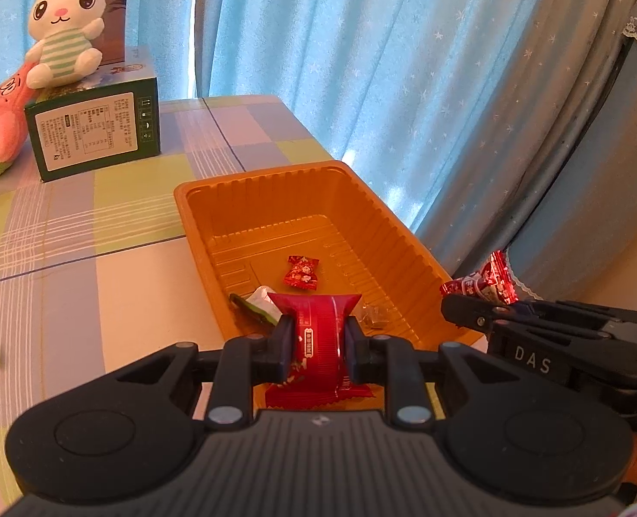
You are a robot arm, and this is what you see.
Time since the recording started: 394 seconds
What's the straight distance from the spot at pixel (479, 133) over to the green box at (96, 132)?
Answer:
About 1047 mm
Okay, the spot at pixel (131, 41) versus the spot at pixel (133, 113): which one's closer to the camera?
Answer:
The spot at pixel (133, 113)
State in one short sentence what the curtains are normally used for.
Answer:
Curtains are normally used to cover a window, blocking light and giving privacy.
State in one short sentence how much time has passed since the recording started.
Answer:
394 seconds have passed since the recording started.
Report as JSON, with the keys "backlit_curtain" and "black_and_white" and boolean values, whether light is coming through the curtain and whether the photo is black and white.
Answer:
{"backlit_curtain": true, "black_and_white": false}
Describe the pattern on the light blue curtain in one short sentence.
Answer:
The light blue curtain has a pattern of small stars.
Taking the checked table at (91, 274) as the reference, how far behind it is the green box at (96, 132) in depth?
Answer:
About 64 mm
